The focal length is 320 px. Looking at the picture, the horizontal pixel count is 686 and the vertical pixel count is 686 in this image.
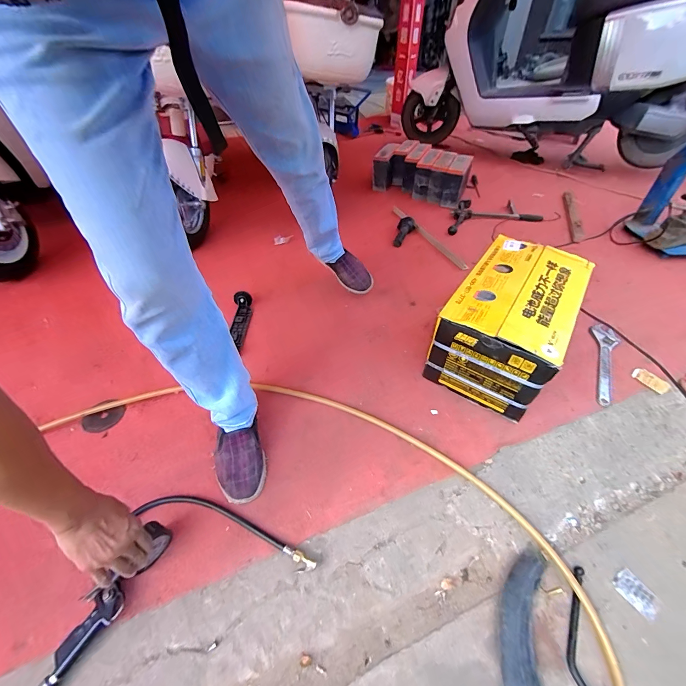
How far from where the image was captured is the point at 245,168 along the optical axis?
1.378 meters

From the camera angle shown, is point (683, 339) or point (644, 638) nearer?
point (644, 638)

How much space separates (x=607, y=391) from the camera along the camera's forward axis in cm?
78.8

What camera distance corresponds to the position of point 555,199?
5.828 ft

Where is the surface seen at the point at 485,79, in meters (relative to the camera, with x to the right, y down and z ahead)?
(0.940, -1.730, 2.097)

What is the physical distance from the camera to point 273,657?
1.631 ft

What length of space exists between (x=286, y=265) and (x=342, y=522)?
996 mm

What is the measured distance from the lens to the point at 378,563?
0.572m

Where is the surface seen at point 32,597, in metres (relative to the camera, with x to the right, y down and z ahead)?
(-0.513, 0.420, 0.527)

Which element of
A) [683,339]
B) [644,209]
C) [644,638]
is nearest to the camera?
[644,638]

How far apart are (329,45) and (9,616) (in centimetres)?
161.8

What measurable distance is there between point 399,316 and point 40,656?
1.010 meters

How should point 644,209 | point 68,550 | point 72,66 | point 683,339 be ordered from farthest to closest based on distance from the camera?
point 644,209, point 683,339, point 68,550, point 72,66

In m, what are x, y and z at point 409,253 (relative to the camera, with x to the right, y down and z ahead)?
(0.285, -0.384, 1.363)

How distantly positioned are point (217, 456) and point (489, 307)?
0.653 m

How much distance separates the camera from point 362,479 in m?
0.659

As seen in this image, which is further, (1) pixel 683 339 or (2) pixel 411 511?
(1) pixel 683 339

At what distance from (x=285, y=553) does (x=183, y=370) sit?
0.368m

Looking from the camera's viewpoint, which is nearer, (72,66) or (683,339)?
(72,66)

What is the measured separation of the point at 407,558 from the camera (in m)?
0.577

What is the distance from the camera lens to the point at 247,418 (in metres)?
0.658

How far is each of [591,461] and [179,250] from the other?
0.882 metres

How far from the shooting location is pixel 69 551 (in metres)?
0.379
